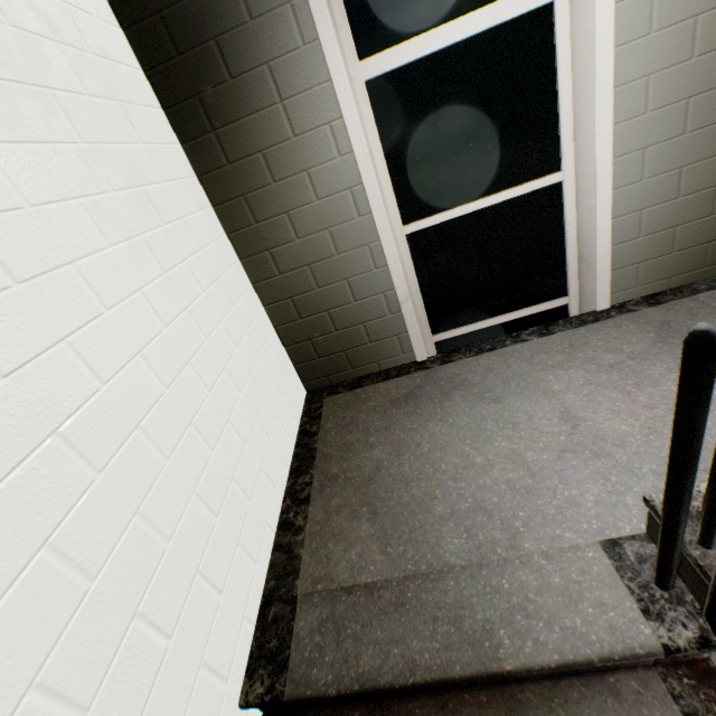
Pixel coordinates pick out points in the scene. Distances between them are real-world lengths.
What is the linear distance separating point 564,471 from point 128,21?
9.48 feet

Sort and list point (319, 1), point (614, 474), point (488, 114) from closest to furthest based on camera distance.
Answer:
point (614, 474)
point (319, 1)
point (488, 114)

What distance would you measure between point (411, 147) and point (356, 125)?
397mm

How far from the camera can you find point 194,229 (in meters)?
1.85

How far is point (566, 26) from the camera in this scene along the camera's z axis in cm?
183

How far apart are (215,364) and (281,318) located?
86 cm

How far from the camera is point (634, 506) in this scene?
134 centimetres

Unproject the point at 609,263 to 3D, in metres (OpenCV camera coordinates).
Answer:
(1.58, -0.60, 2.26)

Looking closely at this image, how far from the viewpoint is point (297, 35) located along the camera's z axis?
1.73 metres

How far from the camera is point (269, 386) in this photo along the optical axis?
2184 mm

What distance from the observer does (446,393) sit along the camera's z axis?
7.31 feet

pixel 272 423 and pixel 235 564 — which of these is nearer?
pixel 235 564

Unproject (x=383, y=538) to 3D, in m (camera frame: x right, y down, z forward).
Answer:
(0.11, 0.79, 1.56)

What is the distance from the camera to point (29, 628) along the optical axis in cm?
75

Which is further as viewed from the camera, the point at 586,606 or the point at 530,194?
the point at 530,194

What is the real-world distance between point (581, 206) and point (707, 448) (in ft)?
4.97

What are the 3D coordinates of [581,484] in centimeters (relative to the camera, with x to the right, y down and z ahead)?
(92, 52, 147)

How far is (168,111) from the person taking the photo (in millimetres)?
1886

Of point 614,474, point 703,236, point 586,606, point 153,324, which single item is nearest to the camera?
point 586,606

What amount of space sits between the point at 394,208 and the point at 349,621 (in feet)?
7.09

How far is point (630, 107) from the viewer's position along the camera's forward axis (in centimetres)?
187

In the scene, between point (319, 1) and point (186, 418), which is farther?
point (319, 1)

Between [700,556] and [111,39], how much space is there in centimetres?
295
